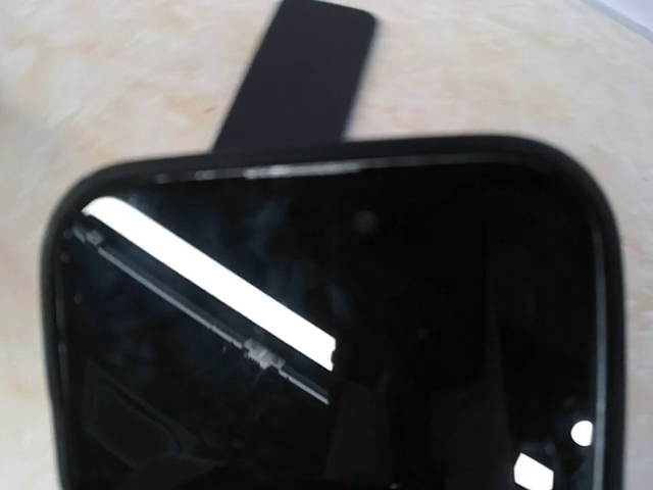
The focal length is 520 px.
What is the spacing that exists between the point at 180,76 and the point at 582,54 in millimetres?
288

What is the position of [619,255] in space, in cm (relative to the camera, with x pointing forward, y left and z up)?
(28.8, -18.0, -0.6)

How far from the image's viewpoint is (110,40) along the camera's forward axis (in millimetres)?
321

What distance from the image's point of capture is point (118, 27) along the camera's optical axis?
32.6cm

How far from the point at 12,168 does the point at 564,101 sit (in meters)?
0.355

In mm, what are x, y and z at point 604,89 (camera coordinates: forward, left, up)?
(339, -204, 112)

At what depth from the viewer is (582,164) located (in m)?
0.308

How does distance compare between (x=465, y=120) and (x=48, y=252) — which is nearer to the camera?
(x=48, y=252)

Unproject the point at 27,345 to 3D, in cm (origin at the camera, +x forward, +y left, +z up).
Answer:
(23.8, 14.8, -5.0)

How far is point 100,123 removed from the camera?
293 mm

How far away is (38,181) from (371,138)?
0.641 ft

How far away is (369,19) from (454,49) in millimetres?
62

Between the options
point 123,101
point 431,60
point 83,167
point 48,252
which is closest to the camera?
point 48,252

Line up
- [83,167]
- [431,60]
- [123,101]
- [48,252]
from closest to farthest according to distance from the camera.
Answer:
[48,252] → [83,167] → [123,101] → [431,60]

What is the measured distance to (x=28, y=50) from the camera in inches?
12.35

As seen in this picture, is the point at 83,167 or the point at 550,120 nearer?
the point at 83,167

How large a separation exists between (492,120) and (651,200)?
118mm

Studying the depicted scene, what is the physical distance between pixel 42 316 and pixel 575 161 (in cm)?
32.4

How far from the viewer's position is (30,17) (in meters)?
0.326

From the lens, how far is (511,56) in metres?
0.342

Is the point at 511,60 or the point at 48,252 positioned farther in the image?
the point at 511,60

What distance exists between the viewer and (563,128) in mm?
320

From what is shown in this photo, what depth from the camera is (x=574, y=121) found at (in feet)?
1.060
